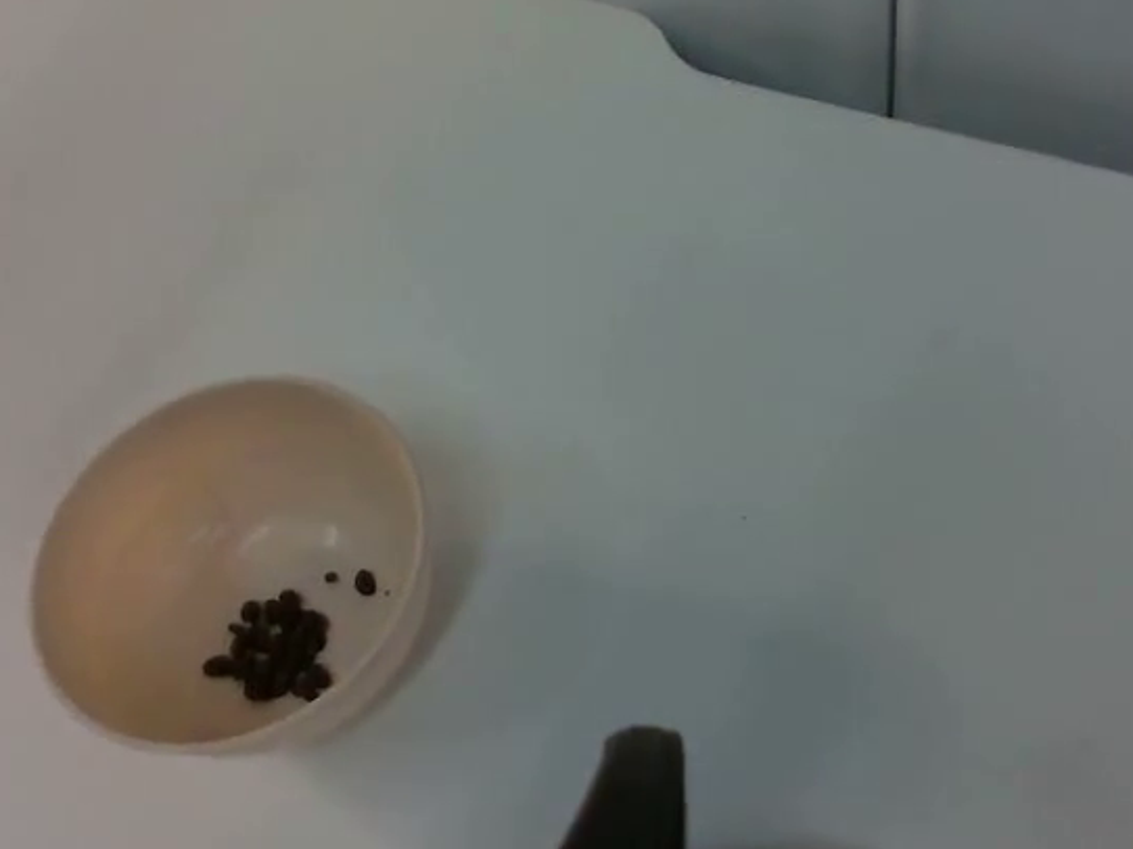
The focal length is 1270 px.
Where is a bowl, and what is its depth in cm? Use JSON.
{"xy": [258, 488], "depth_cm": 52.5}
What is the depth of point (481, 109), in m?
0.649
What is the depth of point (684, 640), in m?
0.491
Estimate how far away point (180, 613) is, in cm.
51.0
